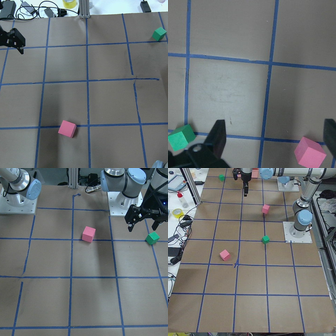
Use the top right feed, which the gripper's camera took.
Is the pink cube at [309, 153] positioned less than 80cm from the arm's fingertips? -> Yes
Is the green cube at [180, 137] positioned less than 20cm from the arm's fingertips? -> No
